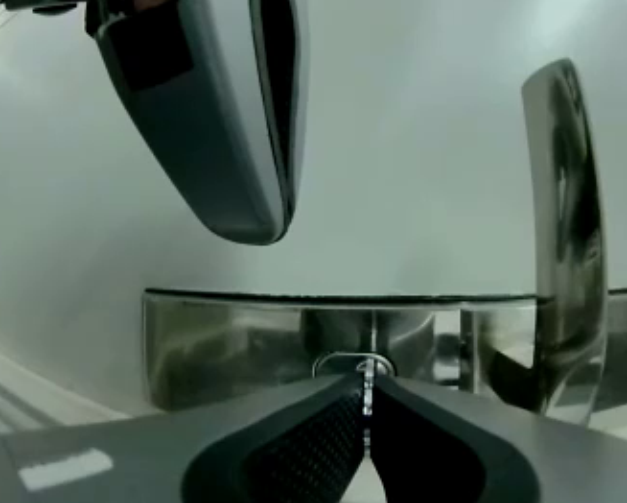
Which is more close to camera, the handle at x=562, y=231 or the point at x=455, y=200? The handle at x=562, y=231
What distance separates the lock plate at x=215, y=346 from the camera? Round it. 15 centimeters
Are the camera and the point at x=177, y=377 separated by more than 33 centimeters? Reply YES or NO. NO
Estimate the distance from the camera to the point at x=518, y=48. Round it. 13 centimeters
Which is at less depth: the point at x=137, y=302 or the point at x=585, y=363? The point at x=585, y=363
I'm wondering how far the handle at x=562, y=231 is from the lock plate at x=215, y=346. Round it. 16 centimeters
Depth of the point at x=409, y=377 from the viewer? Round it. 12 centimeters
